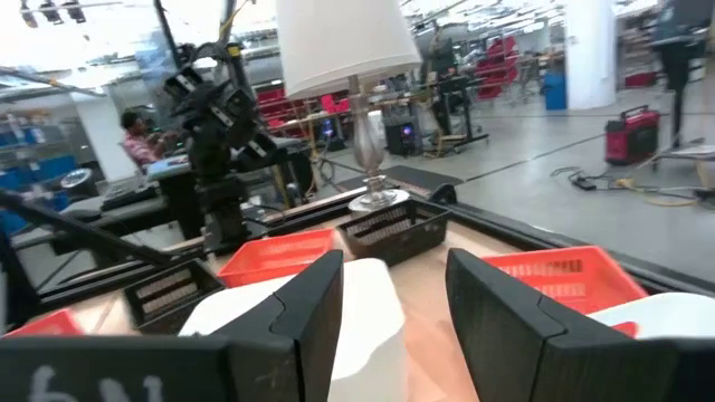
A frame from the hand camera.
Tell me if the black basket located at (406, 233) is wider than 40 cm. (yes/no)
No

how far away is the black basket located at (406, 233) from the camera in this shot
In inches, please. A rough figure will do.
That's 21 in.

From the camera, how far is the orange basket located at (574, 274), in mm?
I'd say 375 mm.

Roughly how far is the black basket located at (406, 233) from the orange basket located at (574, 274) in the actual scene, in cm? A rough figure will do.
Just about 23 cm.

